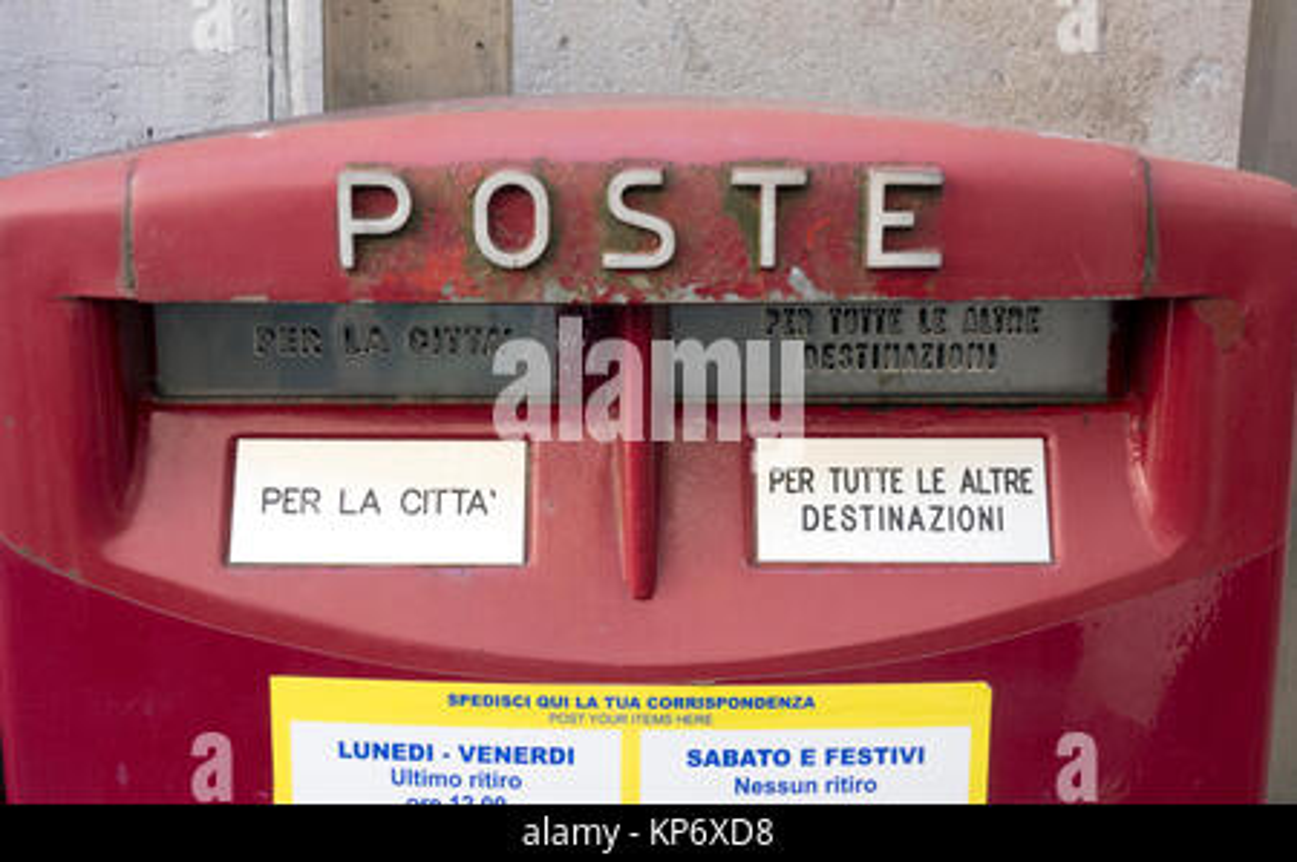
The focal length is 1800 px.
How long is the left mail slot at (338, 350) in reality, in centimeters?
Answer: 16.1cm.
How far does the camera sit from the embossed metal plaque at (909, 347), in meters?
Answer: 0.733m.
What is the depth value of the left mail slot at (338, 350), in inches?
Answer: 28.6in.
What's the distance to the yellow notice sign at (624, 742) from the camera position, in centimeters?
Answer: 71.2cm.
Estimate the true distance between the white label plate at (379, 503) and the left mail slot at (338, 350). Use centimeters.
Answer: 6.4cm.
